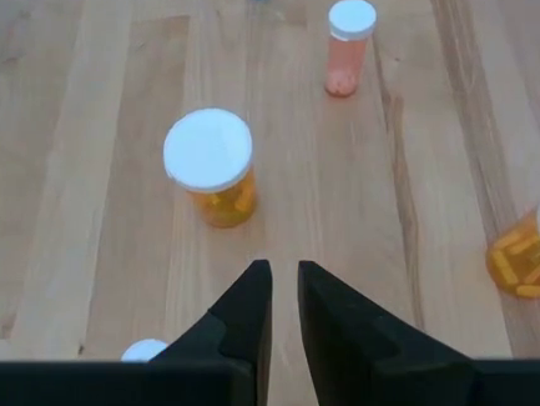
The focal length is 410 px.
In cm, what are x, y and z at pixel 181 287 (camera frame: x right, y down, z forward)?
(-5.3, 5.0, 23.7)

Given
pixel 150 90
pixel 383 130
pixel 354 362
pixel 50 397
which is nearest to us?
pixel 50 397

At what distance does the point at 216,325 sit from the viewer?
6.9 cm

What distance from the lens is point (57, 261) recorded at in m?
0.247

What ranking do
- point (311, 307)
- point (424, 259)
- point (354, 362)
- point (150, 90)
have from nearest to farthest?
point (354, 362) < point (311, 307) < point (424, 259) < point (150, 90)

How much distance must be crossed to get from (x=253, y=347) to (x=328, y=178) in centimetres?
20.5

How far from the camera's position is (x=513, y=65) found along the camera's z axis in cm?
28.6

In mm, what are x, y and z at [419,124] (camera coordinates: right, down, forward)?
(98, -52, 272)

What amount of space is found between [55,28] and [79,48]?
35 millimetres

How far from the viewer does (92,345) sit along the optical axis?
226mm

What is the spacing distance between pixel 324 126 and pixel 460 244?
4.39 inches

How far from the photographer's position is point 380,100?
0.281 meters

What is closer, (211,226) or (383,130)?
(211,226)

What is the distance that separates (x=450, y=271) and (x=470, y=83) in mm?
135

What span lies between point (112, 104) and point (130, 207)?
0.287 feet

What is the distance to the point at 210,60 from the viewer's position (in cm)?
30.5

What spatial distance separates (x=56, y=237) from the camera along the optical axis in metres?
0.254

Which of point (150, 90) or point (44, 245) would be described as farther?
point (150, 90)

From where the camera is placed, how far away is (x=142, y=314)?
232 mm

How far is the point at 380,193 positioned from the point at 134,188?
0.160 m

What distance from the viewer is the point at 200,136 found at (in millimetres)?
200

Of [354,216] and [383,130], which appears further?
[383,130]

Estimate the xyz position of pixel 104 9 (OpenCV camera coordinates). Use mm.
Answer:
(-140, -163, 334)
